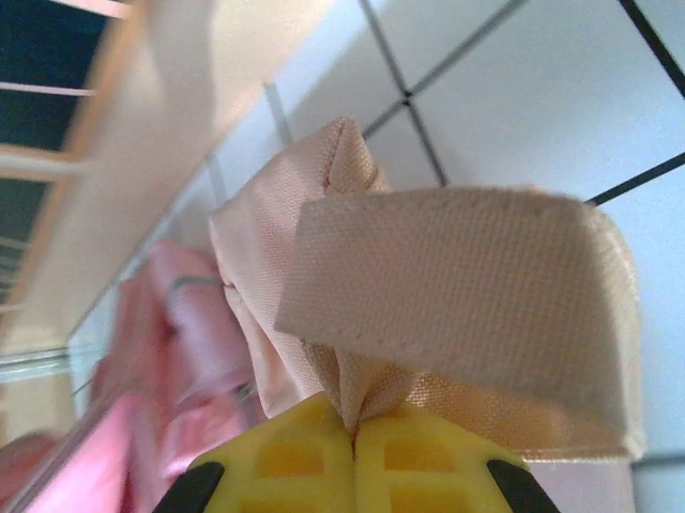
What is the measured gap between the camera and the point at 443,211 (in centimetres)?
6.4

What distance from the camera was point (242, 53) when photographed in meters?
0.294

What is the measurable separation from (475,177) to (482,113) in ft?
0.102

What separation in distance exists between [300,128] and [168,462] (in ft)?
0.766

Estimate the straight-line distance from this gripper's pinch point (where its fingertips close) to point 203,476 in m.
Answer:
0.040

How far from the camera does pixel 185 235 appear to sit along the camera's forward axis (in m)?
0.427

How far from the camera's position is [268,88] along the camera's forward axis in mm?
327

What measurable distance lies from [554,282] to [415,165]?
18.6 centimetres

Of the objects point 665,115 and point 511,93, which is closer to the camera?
point 665,115

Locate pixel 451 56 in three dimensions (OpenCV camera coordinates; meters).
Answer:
(0.056, -0.106, 0.217)

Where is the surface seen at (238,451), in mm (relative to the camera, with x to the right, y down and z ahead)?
(-17, 30, 67)

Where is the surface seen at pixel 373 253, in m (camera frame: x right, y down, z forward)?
(0.005, -0.001, 0.069)

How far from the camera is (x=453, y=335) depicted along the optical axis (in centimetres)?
6.1

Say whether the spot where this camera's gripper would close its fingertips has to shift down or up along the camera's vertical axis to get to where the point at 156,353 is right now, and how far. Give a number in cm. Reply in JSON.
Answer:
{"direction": "down", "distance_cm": 3.3}

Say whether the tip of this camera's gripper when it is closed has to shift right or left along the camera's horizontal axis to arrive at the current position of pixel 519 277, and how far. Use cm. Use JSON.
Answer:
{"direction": "right", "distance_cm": 2.2}

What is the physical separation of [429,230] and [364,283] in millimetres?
14

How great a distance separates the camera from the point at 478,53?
0.676 feet

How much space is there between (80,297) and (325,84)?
51.6cm

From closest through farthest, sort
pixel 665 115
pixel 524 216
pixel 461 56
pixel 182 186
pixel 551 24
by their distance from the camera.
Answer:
pixel 524 216, pixel 665 115, pixel 551 24, pixel 461 56, pixel 182 186

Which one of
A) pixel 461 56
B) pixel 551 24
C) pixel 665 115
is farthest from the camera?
pixel 461 56

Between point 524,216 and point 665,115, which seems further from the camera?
point 665,115

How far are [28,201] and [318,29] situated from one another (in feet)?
0.975

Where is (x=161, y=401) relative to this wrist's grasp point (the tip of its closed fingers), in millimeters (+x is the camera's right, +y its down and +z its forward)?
(-124, 60, 190)

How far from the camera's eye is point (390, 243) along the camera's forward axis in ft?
0.224

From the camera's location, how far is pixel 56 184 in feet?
1.192

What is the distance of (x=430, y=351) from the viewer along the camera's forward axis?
0.062 m
